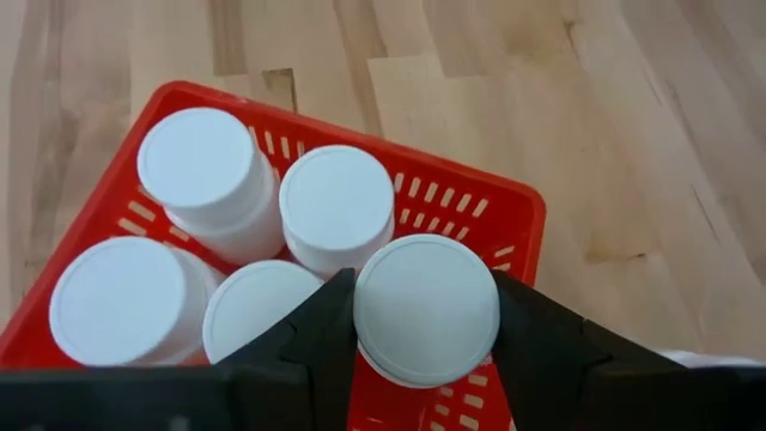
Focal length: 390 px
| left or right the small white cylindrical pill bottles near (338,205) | Left |
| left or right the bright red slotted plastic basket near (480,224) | Right |
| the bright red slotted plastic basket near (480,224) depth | 16 cm |
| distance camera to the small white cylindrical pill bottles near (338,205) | 12 cm |
